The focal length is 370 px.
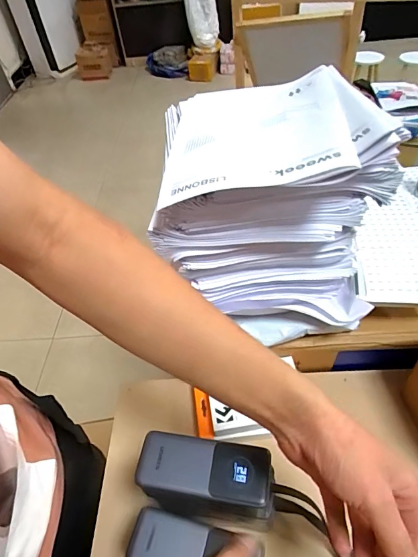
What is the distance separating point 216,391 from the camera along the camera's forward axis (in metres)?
0.285

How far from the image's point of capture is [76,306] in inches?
11.18

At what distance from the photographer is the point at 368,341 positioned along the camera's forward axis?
1.774ft

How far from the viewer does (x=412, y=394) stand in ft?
1.642

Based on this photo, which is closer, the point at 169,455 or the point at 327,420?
the point at 327,420

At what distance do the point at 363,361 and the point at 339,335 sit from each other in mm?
89

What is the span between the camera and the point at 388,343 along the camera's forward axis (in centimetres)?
53.9

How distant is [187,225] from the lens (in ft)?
1.449

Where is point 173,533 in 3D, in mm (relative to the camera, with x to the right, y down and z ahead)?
(-35, 254, 371)

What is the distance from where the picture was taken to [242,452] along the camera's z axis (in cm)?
37.1

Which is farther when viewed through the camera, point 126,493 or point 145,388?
point 145,388

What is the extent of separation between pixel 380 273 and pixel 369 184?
0.515 ft

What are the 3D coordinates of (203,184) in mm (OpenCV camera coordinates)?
(-5, -100, 397)

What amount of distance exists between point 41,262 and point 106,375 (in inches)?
58.91

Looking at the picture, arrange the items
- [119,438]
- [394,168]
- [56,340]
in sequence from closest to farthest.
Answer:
[394,168], [119,438], [56,340]

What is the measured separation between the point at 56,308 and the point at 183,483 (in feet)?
5.550

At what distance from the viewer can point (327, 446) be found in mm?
257

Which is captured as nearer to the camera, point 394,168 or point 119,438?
point 394,168

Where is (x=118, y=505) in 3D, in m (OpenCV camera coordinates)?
(-0.114, 0.288, 0.474)

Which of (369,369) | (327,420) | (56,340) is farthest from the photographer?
(56,340)

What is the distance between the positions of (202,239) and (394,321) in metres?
0.319

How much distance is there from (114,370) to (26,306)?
24.89 inches

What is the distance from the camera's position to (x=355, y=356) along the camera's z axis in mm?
598
